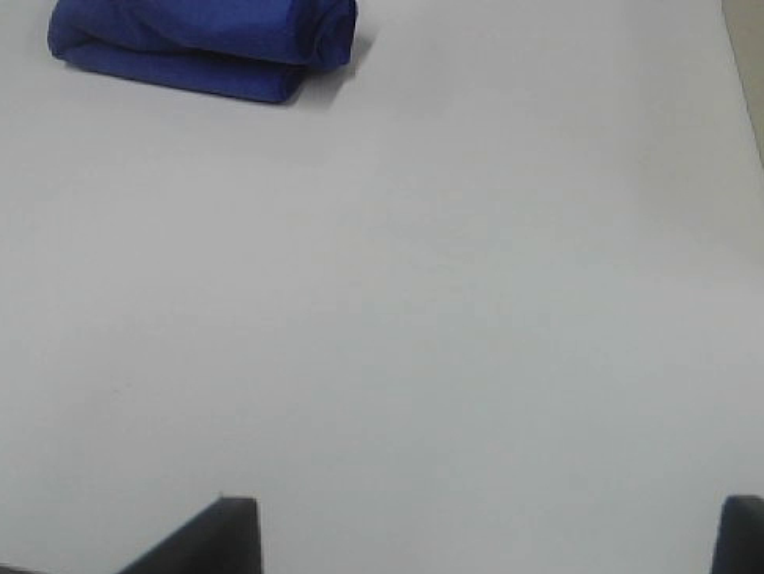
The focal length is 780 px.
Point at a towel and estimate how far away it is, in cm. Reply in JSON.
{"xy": [205, 40], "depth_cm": 43.8}
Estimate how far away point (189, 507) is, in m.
0.347
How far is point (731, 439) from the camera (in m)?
0.359
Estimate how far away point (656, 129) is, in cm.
46.4
